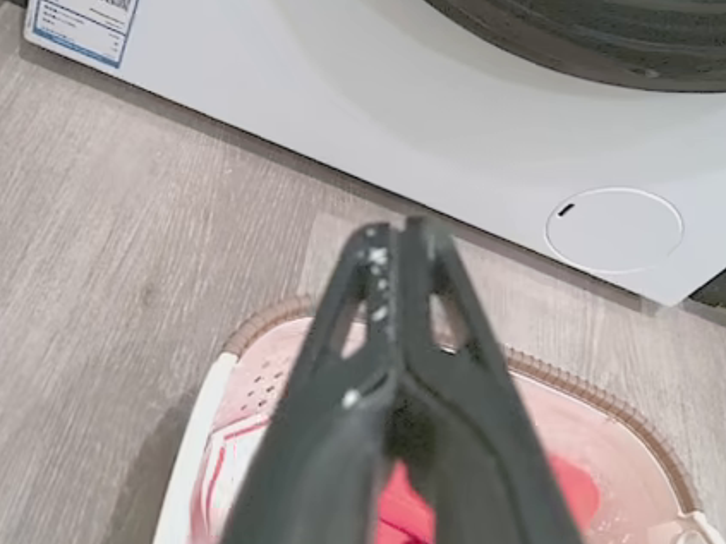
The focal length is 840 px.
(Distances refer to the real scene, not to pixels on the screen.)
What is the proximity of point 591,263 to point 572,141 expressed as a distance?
15.6 cm

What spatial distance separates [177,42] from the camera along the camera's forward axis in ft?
2.008

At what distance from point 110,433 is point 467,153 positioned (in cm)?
32.1

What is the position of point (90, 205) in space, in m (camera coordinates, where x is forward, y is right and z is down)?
(0.621, -0.196, -0.049)

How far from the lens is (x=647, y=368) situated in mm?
769

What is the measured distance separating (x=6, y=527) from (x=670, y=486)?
37.4 centimetres

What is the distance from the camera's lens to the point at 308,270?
2.183 ft

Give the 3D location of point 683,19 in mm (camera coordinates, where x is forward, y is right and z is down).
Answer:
(491, 198, -154)

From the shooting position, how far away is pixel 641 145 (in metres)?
0.615

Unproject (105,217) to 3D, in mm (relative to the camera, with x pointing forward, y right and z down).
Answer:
(621, -185, -41)

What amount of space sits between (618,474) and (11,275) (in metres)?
0.407

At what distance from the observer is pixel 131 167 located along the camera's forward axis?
2.136 ft

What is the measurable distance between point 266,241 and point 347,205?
0.085 metres

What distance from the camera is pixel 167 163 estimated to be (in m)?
0.665

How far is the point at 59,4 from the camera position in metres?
0.602

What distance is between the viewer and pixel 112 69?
64.8cm

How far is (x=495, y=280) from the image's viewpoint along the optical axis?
2.438 ft
